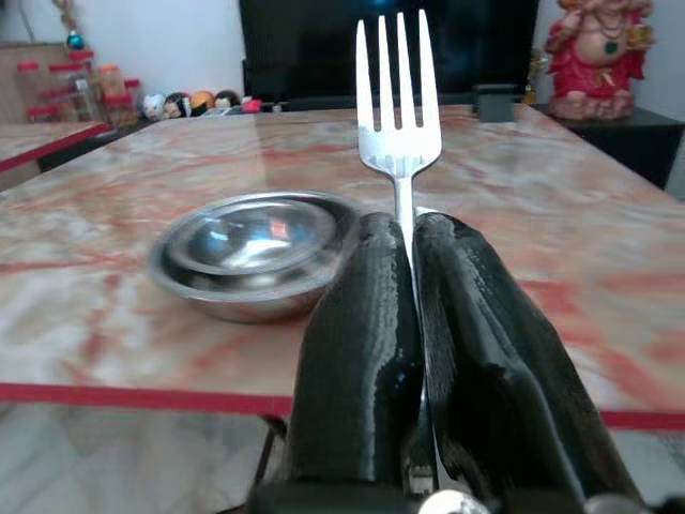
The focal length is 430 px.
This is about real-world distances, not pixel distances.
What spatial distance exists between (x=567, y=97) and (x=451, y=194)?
1107mm

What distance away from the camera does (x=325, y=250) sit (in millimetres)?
292

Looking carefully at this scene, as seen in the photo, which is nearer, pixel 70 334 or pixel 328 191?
pixel 70 334

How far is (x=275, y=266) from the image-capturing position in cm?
27.6

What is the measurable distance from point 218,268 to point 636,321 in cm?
26.5

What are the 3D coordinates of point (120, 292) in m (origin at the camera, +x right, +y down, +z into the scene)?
(-0.172, 0.029, 0.339)

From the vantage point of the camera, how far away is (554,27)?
1.297 m

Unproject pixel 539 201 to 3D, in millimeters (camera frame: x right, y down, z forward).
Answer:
(202, -54, 447)

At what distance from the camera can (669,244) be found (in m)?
0.357

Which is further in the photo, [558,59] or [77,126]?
[558,59]

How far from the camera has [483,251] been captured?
0.074 meters

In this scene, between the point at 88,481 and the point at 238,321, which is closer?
the point at 238,321

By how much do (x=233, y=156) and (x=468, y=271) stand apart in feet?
2.139

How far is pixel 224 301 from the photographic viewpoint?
0.255 metres

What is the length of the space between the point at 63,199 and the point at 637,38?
1.468m

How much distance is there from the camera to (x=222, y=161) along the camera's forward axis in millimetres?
653

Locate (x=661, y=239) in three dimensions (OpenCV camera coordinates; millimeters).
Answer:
(268, -13, 367)

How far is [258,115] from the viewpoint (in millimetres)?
934

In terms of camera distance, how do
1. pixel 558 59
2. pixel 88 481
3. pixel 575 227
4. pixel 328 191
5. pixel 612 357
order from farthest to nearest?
pixel 558 59
pixel 88 481
pixel 328 191
pixel 575 227
pixel 612 357

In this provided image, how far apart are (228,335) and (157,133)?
0.716 meters

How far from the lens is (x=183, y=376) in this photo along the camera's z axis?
25.5 cm

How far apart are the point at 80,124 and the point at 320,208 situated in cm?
88.5

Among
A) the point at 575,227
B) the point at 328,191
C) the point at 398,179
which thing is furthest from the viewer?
the point at 328,191
